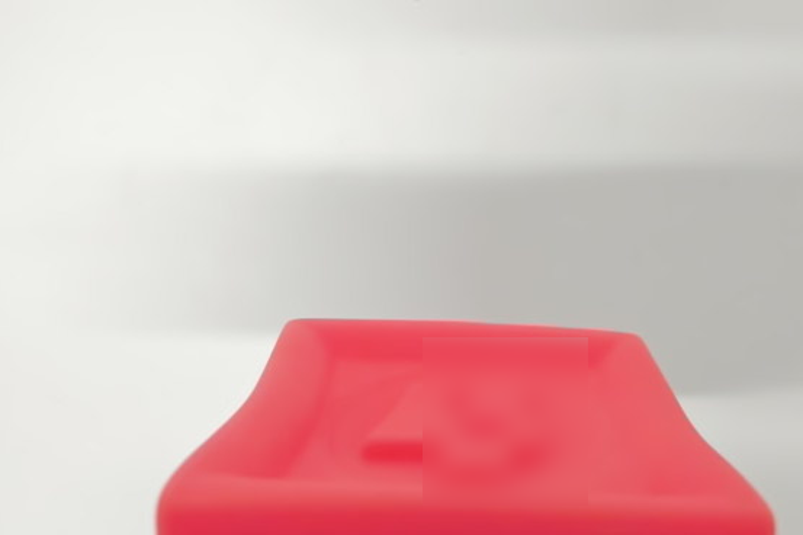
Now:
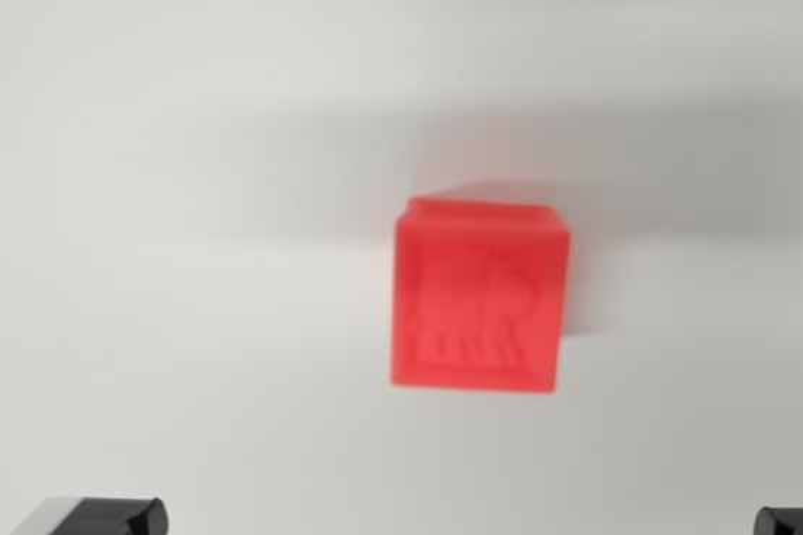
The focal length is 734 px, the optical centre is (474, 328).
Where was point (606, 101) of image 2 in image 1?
[616, 102]
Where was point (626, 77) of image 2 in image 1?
[645, 70]
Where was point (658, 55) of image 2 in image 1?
[692, 40]
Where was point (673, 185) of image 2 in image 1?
[706, 223]
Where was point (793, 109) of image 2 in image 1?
out of view
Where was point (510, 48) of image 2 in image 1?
[480, 23]
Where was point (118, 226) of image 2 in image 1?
out of view
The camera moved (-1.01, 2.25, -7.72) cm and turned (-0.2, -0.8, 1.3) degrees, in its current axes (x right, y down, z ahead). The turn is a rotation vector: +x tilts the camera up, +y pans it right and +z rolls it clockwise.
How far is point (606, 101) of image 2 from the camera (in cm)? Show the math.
Same point in image 1: (616, 102)
Lens distortion: small
Without the rotation = (616, 102) rotated by (0.2, 0.8, -1.3) degrees = (622, 95)
Shift in x = 622 - 606 = 16 px
Pixels from centre = 622 - 474 = 148 px
Depth = (focal length * move right - pixels from centre * move ahead) / shift = (734 * (-1.01) - 148 * (-7.72)) / 16 = (-741.34 - (-1142.56)) / 16 = 401.22 / 16 = 25.1 cm
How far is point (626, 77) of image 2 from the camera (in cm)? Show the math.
Same point in image 1: (645, 70)
Lens distortion: small
Without the rotation = (645, 70) rotated by (0.2, 0.8, -1.3) degrees = (650, 62)
Shift in x = 650 - 626 = 24 px
Pixels from centre = 650 - 474 = 176 px
Depth = (focal length * move right - pixels from centre * move ahead) / shift = (734 * (-1.01) - 176 * (-7.72)) / 24 = (-741.34 - (-1358.72)) / 24 = 617.38 / 24 = 25.7 cm
